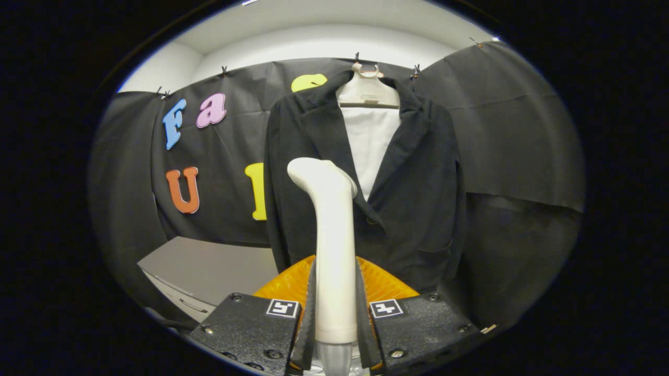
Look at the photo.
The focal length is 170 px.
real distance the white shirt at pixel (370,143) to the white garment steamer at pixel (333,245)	0.22m
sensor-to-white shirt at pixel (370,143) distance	0.28m
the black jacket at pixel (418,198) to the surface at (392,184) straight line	0.06m
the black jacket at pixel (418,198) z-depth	0.28m
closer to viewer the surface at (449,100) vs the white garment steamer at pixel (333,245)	the white garment steamer at pixel (333,245)
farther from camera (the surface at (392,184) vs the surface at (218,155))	the surface at (218,155)
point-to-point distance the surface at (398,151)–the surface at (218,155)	0.80m
